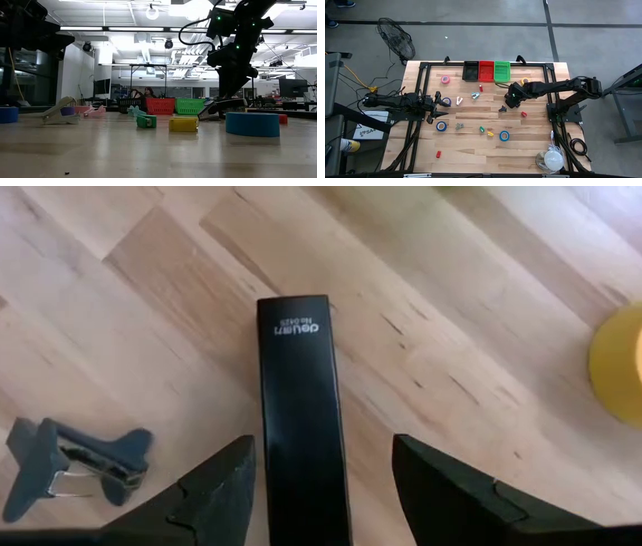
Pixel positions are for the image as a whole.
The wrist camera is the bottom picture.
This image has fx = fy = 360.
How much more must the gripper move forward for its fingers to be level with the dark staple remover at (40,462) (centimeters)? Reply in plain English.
The approach-axis offset between the TCP and the dark staple remover at (40,462) is 1.1 cm.
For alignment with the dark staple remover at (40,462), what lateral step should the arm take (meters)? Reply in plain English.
The lateral move that lines the hand up with the dark staple remover at (40,462) is 0.098 m left.
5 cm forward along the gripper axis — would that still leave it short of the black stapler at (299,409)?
No
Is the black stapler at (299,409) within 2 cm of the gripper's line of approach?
Yes
